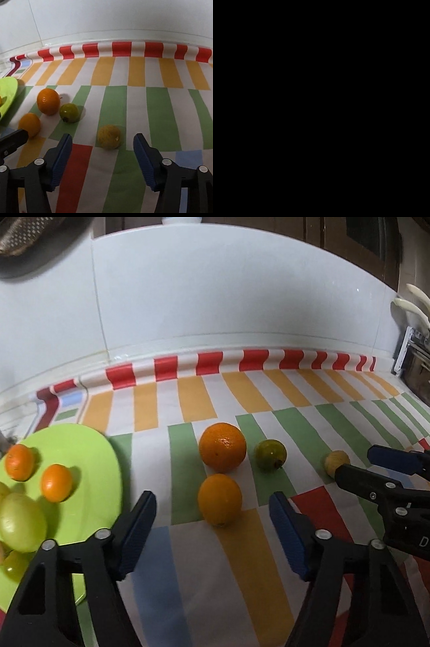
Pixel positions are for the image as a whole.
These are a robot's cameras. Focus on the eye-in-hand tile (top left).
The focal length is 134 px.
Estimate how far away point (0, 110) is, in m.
0.223
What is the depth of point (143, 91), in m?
0.214
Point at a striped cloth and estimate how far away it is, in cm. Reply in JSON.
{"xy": [165, 107], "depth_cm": 18.4}
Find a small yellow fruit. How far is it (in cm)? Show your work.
Location: (108, 136)
Opposite edges: (96, 137), (121, 137)
Apparent span = 121 - 96 = 25 px
Real span ≈ 2.7 cm
Depth = focal length · real span / apparent span = 134 · 2.7 / 25 = 14.5 cm
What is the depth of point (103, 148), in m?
0.153
